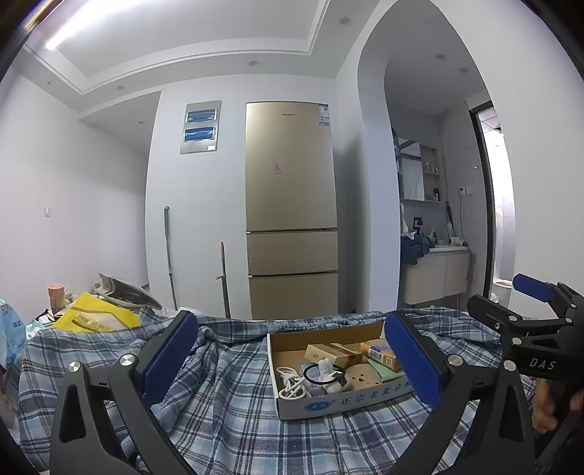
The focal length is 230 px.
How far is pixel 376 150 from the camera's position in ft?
4.499

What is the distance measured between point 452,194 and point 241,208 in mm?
2090

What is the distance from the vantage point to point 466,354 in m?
0.287

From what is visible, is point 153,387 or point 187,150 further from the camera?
point 187,150

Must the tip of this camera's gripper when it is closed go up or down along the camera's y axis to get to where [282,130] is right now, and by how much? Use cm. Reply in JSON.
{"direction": "up", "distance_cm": 72.4}

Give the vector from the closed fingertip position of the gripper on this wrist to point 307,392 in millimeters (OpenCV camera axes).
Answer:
(20, 150, 110)

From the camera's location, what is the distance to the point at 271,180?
4.033 ft

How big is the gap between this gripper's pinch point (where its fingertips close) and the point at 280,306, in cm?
119.3

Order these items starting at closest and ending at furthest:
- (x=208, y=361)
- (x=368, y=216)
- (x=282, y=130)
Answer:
(x=208, y=361) < (x=282, y=130) < (x=368, y=216)

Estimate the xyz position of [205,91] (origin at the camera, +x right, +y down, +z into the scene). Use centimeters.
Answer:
(-79.4, -142.7, 159.2)

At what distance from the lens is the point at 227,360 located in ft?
1.104

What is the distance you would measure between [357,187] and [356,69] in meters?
0.979

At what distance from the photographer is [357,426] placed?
193 mm

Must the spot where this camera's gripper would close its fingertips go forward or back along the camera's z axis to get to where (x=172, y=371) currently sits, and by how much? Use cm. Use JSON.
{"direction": "back", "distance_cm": 5.3}

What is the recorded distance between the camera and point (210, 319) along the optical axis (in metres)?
0.418

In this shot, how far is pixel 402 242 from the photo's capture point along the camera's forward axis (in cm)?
148.0

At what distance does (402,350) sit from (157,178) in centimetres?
202.8

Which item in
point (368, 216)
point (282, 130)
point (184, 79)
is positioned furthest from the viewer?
point (184, 79)

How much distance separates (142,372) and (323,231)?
125.7cm

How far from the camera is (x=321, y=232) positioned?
128.5 centimetres

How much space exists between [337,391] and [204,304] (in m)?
1.698

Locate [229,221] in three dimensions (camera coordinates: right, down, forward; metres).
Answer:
(-0.488, -0.198, 1.704)

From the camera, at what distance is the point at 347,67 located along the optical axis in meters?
1.408

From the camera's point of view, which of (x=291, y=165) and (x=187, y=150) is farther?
(x=187, y=150)

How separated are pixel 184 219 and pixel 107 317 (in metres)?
1.451

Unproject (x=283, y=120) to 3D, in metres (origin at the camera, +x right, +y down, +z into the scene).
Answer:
(-0.053, -0.762, 1.208)

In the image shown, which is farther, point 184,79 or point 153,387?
point 184,79
